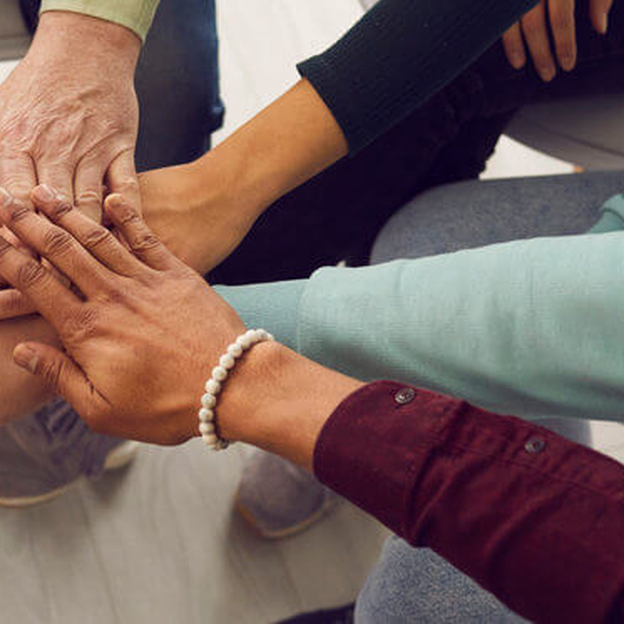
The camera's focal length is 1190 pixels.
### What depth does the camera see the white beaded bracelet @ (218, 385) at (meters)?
Roughly 0.685 m

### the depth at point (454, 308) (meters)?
Roughly 0.694 m

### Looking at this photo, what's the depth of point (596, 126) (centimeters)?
Roughly 93.6 cm

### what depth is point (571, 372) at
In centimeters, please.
Roughly 67.0 cm

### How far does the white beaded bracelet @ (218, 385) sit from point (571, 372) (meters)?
Roughly 0.198 m

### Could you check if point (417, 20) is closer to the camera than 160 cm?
Yes

